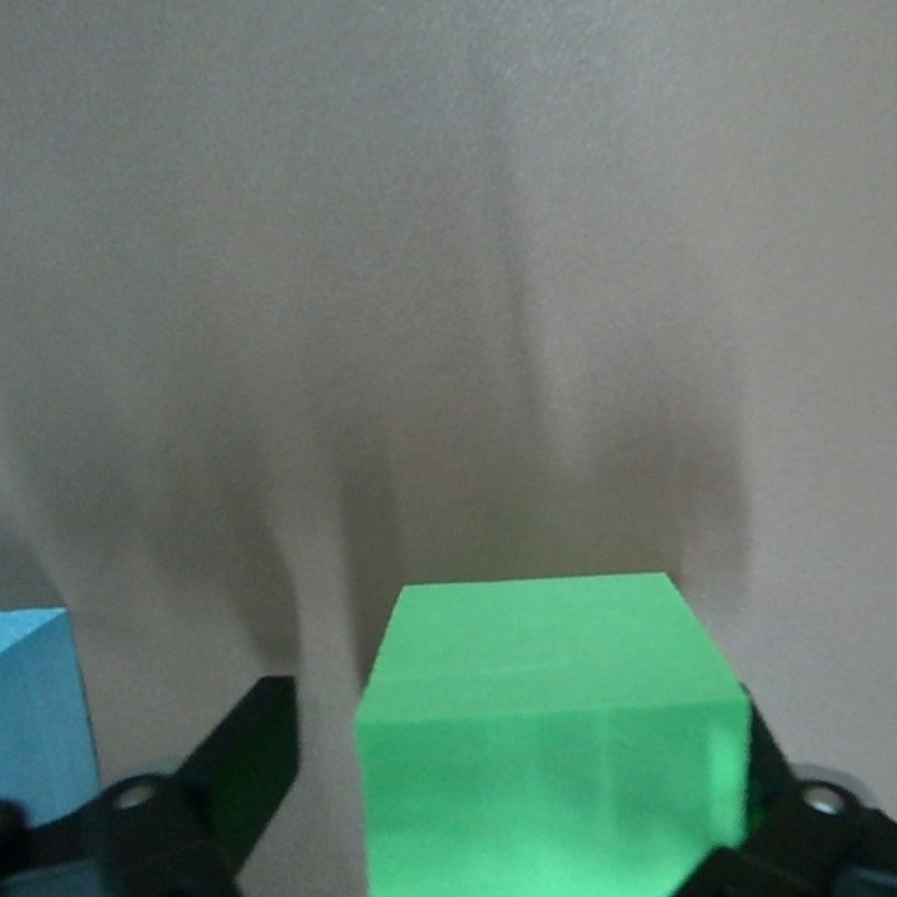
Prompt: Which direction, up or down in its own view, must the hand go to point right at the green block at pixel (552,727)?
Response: up

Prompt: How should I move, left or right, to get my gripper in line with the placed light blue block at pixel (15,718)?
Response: left

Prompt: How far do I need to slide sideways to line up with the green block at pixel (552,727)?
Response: 1.1 cm right

